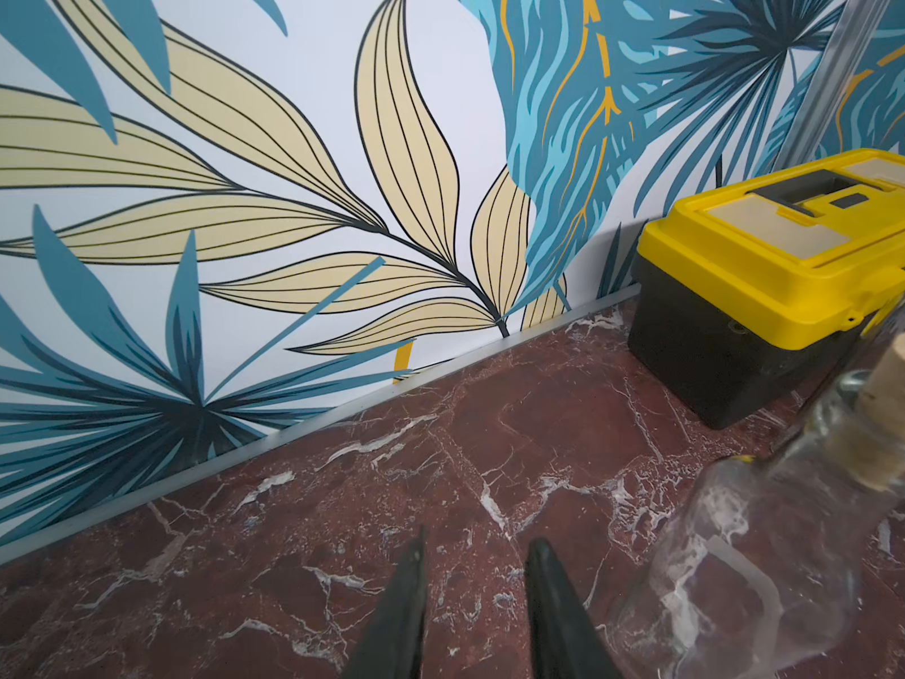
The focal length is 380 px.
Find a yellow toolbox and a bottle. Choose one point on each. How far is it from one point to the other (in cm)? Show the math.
Yellow toolbox: pixel (770, 262), depth ≈ 29.9 cm
Bottle: pixel (740, 600), depth ≈ 14.4 cm
Gap across the image ≈ 19.8 cm
Depth gap = 29.9 - 14.4 = 15.5 cm
Total distance = √(gap across the image² + depth gap²) = √(19.8² + 15.5²) = 25.1 cm
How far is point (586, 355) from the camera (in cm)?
48.7
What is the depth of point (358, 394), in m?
0.465
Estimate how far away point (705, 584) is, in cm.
15.3
